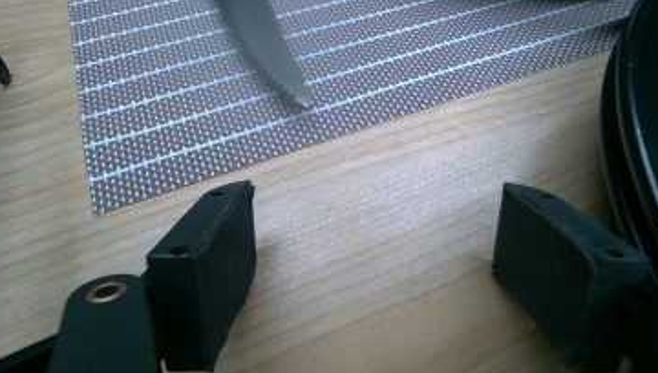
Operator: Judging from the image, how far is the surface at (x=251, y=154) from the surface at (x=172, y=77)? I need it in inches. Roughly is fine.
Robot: Approx. 2 in.
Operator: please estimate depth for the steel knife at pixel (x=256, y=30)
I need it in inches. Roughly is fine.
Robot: Approx. 6 in.
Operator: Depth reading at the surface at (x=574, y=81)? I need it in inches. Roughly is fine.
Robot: Approx. 5 in.
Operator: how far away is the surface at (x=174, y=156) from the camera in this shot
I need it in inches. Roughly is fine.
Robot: Approx. 5 in.
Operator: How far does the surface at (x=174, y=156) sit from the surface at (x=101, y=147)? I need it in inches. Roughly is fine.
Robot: Approx. 1 in.
